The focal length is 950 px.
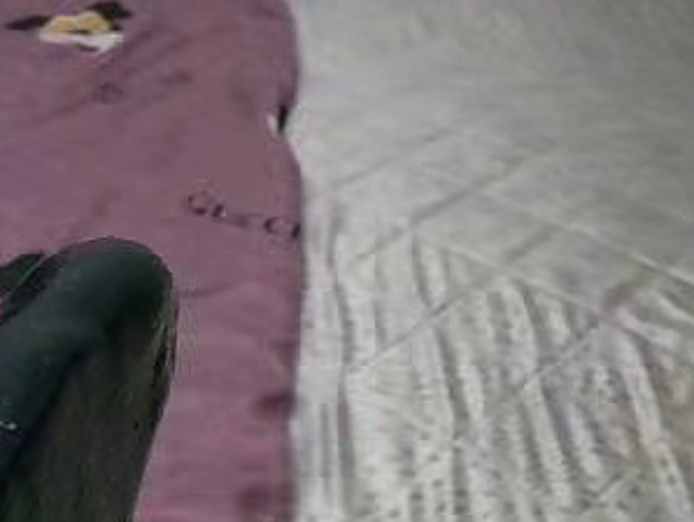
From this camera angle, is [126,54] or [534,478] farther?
[126,54]

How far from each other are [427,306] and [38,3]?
63.6 centimetres

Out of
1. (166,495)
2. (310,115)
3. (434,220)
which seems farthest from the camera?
(310,115)

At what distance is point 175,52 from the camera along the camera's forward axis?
1.001 m

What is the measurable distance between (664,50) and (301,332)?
0.726 m

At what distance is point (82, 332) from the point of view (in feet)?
0.261

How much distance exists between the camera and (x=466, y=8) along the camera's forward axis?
125.5 centimetres

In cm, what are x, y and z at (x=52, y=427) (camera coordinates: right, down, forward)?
(-2.1, 1.2, 7.0)

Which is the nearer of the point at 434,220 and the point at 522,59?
the point at 434,220

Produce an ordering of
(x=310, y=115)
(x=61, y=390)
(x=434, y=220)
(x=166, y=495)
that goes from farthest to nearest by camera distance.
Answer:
(x=310, y=115), (x=434, y=220), (x=166, y=495), (x=61, y=390)

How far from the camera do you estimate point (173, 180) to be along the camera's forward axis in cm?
79.5

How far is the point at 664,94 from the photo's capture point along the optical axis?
1061 mm

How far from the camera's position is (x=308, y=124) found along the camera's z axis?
94.8cm

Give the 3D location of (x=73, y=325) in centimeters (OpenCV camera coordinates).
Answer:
(-2.2, 0.5, 8.0)

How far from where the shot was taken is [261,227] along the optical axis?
754 mm

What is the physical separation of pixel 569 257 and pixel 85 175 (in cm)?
40.5

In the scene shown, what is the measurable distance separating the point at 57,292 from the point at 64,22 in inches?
40.59

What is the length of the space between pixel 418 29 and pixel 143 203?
21.47 inches

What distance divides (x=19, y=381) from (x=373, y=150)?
2.789 feet

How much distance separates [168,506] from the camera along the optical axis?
50.6cm

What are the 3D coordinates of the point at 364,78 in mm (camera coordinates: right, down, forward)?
(19, -202, 1051)

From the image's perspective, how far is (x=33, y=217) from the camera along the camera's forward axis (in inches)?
29.31

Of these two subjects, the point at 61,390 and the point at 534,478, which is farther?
the point at 534,478
